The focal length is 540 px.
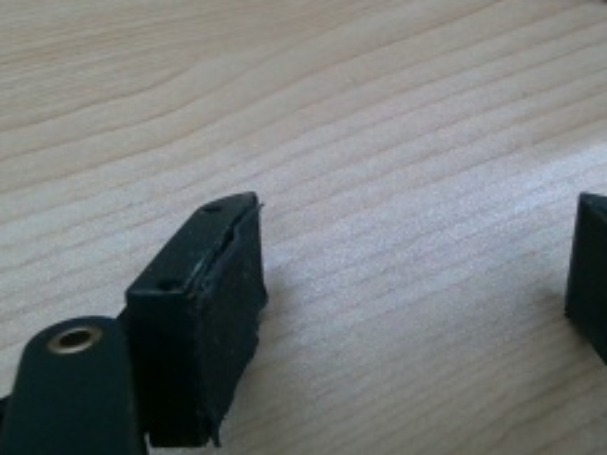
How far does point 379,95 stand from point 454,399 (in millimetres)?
72

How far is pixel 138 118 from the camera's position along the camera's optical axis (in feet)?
0.436

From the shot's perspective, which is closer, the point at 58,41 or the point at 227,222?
the point at 227,222

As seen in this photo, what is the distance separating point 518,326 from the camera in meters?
0.101

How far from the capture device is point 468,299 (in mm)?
104

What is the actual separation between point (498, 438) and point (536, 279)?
3.2 cm

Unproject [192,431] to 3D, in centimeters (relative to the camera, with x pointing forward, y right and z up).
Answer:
(7.3, -1.4, -2.6)

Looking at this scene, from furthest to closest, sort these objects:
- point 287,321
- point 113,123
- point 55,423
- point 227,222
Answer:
point 113,123 → point 287,321 → point 227,222 → point 55,423

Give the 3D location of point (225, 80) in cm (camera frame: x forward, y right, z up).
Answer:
(13.6, -1.9, 3.7)

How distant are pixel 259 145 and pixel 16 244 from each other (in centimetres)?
5.5

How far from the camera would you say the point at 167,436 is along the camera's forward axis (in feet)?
0.241

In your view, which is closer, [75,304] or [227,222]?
[227,222]

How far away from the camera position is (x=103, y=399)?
58 mm

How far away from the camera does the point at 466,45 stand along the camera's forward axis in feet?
0.442

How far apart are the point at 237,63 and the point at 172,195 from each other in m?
0.040

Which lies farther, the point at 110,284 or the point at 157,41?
the point at 157,41

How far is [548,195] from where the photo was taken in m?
0.113

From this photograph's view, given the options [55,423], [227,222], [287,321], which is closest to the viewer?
[55,423]

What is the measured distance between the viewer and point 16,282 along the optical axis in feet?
0.380

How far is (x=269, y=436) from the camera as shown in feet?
0.318

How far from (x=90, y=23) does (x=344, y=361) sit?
0.114 meters

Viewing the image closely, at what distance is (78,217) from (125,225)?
1.1cm

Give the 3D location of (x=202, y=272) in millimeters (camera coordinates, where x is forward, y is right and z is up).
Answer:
(72, -13, -6)
